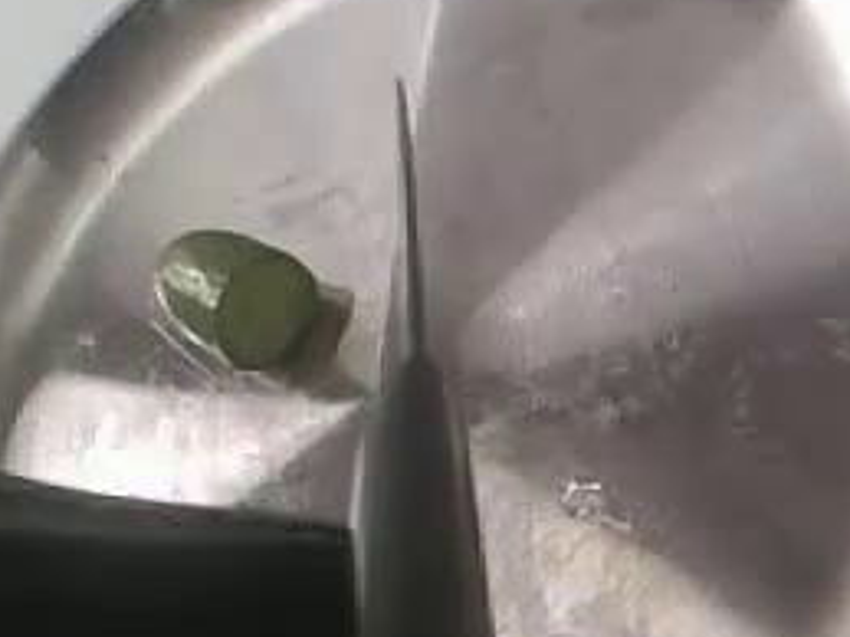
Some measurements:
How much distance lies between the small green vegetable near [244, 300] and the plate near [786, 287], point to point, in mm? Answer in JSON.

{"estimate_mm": 112}

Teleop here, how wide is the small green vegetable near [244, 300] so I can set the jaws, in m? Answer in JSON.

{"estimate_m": 0.025}

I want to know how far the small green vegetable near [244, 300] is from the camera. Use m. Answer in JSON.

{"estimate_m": 0.339}

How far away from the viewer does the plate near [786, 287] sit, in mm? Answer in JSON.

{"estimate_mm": 294}

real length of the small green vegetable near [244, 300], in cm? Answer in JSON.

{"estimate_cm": 3.5}

